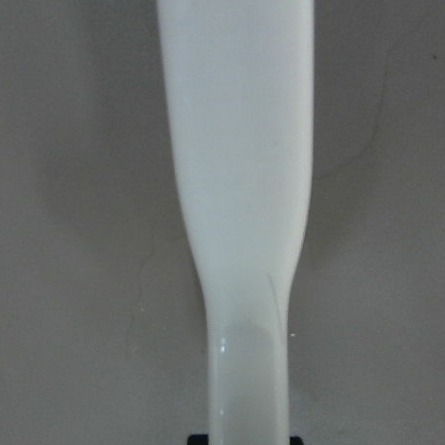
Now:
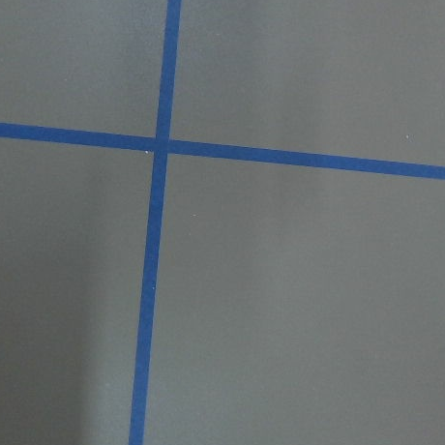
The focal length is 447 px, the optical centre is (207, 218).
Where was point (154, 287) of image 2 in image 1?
out of view
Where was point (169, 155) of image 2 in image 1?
out of view
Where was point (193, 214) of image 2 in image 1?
out of view
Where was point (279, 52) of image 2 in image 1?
out of view
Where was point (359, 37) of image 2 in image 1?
out of view
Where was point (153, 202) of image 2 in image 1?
out of view
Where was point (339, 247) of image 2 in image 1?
out of view
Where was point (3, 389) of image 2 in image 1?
out of view
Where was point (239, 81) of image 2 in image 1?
out of view
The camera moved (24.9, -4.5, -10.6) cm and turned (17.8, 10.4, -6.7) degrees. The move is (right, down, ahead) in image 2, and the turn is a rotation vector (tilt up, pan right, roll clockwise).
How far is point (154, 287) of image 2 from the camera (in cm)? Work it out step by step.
Match in image 1: out of view, so can't triangulate
Depth by eye ≈ 32.0 cm
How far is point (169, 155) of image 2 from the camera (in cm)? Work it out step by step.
Match in image 1: out of view, so can't triangulate
Depth by eye ≈ 32.5 cm
